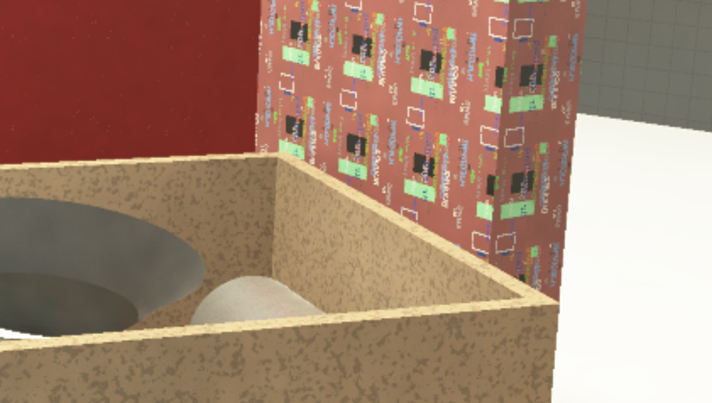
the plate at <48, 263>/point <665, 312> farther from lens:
point <665, 312>
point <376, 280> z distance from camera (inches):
34.2
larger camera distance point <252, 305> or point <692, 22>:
point <692, 22>
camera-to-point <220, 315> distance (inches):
33.3
